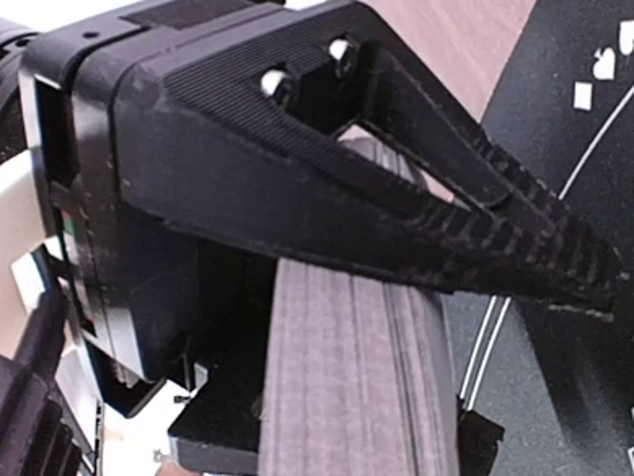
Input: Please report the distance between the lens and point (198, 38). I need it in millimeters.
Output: 87 mm
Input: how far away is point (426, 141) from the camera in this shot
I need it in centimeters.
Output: 10.3 cm
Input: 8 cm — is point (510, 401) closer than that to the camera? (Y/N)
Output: N
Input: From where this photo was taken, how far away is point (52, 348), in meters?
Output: 0.094 m
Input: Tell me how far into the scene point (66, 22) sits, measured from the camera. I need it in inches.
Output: 21.2 in
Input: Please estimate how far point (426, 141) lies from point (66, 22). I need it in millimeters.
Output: 574 mm
